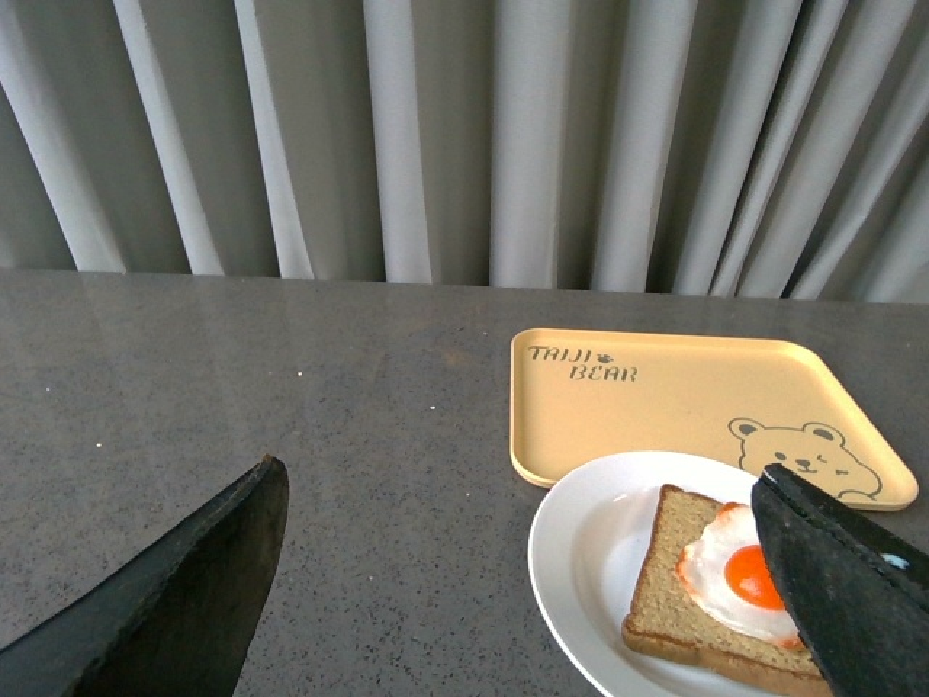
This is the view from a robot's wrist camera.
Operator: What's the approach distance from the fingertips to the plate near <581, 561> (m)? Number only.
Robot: 0.172
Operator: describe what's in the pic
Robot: A plate with a slice of bread and a fried egg sits on a dark speckled table next to a yellow bear tray, with grey curtains behind and two dark gripper fingers in front.
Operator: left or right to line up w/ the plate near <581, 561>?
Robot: right
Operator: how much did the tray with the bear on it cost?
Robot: can't tell from the photo
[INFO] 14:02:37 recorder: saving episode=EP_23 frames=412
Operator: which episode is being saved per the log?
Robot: EP_23
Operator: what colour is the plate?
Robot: The plate is white.
